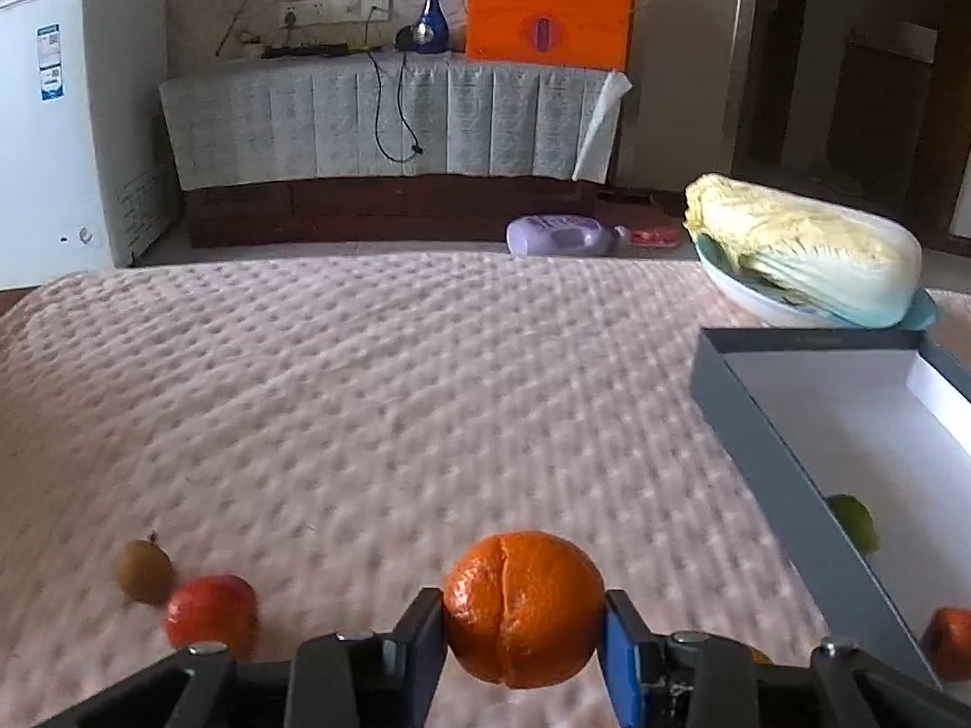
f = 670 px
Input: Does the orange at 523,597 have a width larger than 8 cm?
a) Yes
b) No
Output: b
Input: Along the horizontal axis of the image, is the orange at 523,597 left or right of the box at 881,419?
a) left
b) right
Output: a
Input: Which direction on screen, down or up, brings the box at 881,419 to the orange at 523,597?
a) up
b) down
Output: b
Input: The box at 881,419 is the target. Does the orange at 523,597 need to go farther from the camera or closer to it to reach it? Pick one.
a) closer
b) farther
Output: b
